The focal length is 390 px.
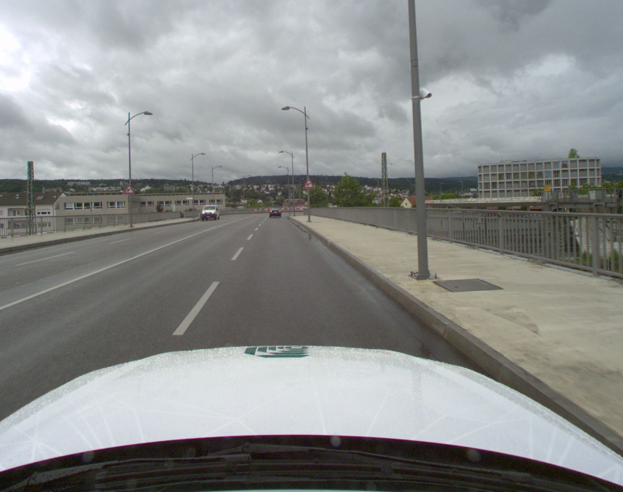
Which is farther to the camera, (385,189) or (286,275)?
(385,189)

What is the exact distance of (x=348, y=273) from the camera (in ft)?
27.4

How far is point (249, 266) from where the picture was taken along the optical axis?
361 inches

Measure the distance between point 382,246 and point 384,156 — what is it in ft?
121

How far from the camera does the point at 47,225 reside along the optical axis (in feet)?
69.4

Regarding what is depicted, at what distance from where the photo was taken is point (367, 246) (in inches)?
455

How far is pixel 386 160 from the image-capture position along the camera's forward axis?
4624cm

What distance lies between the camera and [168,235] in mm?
18684

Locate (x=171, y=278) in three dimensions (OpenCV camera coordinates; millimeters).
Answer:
(-2850, 639, 7759)

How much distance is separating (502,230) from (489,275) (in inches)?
93.0

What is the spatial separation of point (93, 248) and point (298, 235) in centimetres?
850

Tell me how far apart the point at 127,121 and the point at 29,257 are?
18.8m

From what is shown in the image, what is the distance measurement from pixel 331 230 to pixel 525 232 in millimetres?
11044

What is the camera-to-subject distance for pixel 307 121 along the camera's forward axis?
28.5 meters

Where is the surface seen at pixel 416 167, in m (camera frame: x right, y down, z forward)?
(1.80, -1.35, 6.81)

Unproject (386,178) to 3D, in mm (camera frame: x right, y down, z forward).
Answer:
(8736, -7953, 46315)

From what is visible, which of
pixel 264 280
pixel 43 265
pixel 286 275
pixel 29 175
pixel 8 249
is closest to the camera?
pixel 264 280

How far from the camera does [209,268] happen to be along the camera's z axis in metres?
8.94

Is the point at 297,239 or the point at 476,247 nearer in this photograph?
the point at 476,247

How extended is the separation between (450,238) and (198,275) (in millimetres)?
7108

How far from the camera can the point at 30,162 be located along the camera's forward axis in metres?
41.6

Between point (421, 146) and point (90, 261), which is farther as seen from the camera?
point (90, 261)

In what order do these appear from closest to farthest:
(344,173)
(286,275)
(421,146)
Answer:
(421,146)
(286,275)
(344,173)
